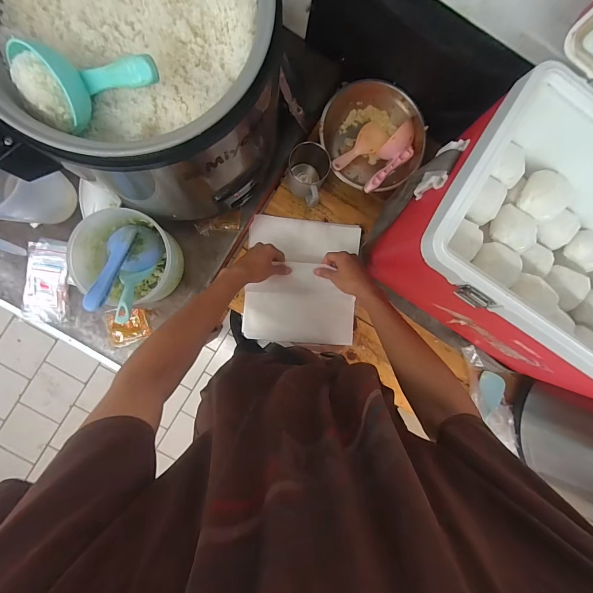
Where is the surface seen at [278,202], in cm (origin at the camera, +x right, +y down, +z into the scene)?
(-4.2, -21.8, 74.3)

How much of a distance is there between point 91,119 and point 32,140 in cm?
8.0

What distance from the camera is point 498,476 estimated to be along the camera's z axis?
0.299 metres

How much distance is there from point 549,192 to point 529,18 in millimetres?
247

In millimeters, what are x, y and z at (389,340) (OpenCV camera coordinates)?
(152, 72, 524)

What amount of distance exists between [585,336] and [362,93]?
658 millimetres

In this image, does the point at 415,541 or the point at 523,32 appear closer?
the point at 415,541

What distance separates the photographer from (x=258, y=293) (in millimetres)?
730

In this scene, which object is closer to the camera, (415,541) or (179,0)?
(415,541)

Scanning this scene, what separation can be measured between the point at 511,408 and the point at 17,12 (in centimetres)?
111.8

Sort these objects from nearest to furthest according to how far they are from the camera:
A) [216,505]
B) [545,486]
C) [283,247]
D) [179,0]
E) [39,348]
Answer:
1. [216,505]
2. [545,486]
3. [179,0]
4. [283,247]
5. [39,348]

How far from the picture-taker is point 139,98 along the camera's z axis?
1.338ft

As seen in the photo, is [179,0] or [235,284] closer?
[179,0]

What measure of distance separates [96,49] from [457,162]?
0.503 metres

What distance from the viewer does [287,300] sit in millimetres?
739

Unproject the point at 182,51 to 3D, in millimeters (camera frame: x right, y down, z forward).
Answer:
(-141, -302, 398)

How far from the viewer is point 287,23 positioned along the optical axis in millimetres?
670

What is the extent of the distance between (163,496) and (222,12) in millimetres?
522

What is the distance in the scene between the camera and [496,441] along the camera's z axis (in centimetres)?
34.9

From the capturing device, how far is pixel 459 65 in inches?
23.54

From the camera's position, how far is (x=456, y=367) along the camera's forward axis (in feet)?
2.532

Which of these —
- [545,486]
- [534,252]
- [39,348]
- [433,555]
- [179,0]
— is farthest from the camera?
[39,348]

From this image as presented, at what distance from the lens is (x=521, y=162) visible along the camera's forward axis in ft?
1.730
